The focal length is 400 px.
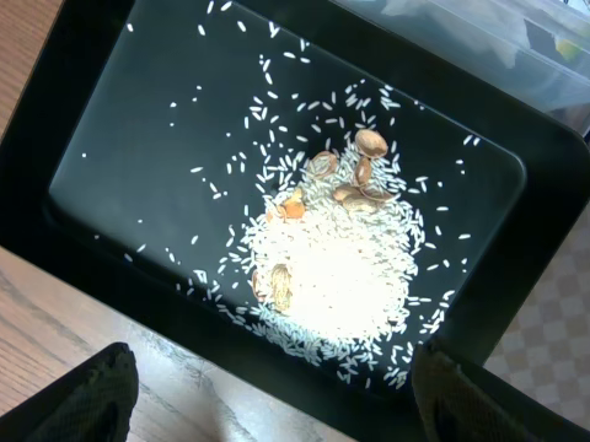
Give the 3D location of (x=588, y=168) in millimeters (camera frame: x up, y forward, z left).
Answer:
(25, 196, -139)

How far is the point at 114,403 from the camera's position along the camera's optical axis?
65 mm

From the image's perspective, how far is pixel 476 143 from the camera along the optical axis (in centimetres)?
23.4

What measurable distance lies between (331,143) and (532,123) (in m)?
0.10

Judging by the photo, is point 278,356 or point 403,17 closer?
point 403,17

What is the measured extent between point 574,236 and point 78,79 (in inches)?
11.77

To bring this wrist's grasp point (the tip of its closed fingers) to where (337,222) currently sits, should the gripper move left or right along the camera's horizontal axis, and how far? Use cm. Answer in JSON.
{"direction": "right", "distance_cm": 3.1}

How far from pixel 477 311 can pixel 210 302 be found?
0.505 feet

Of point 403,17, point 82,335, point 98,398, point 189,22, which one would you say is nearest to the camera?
point 98,398

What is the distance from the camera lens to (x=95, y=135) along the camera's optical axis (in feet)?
0.77

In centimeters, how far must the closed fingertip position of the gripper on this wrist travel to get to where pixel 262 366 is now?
13.9

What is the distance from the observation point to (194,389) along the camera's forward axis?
0.25 m

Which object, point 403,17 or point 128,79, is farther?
point 128,79

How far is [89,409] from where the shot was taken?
6.2 cm

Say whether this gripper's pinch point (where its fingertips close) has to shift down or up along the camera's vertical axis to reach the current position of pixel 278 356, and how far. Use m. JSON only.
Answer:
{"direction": "down", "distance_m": 0.048}

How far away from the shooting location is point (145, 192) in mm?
237

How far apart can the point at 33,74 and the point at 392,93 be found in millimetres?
190

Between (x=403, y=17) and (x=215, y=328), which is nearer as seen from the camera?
(x=403, y=17)

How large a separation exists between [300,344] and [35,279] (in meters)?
0.17

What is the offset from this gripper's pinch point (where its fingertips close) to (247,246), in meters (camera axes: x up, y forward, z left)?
(0.019, 0.144, 0.022)

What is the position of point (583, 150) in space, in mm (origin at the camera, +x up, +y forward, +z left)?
(33, 195, -135)

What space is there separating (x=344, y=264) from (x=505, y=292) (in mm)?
85

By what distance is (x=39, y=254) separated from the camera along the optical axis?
0.21 m

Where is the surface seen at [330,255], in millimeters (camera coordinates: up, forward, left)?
(-21, 235, -20)

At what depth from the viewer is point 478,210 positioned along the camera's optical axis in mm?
238

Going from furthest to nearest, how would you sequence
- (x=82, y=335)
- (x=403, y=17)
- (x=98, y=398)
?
(x=82, y=335), (x=403, y=17), (x=98, y=398)

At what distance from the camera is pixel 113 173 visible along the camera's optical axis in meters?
0.24
